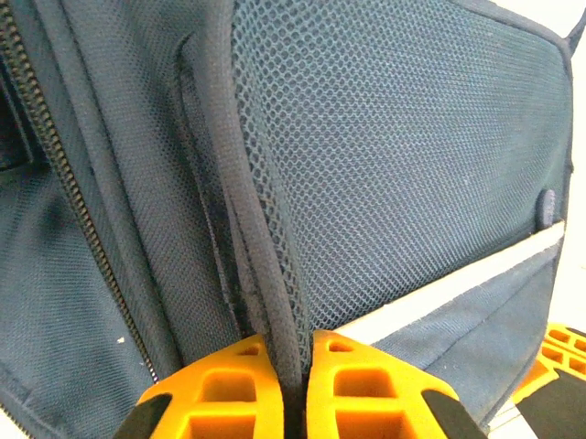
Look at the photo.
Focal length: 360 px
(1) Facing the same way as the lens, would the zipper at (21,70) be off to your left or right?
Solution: Left.
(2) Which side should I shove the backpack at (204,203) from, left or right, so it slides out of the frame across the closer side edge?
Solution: Right.
